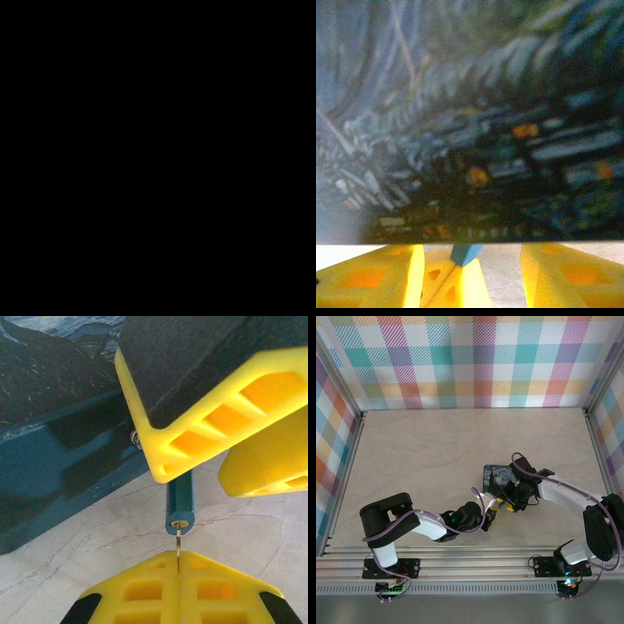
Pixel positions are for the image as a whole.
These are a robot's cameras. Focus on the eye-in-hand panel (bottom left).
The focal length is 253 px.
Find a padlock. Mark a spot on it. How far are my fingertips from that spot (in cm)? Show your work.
Where the fingertips would meet: at (179, 566), depth ≈ 9.3 cm
Padlock: at (181, 499), depth ≈ 10.0 cm
Ahead = object depth - fingertip depth = 10.0 - 9.3 = 0.7 cm
Right of the fingertips ≈ 0.1 cm
Down from the fingertips ≈ -2.4 cm
Total distance = sqrt(ahead^2 + right^2 + down^2) = sqrt(0.7^2 + 0.1^2 + (-2.4)^2) = 2.5 cm
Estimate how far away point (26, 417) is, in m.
0.069
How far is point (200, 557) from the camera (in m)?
0.084
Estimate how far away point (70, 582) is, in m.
0.114
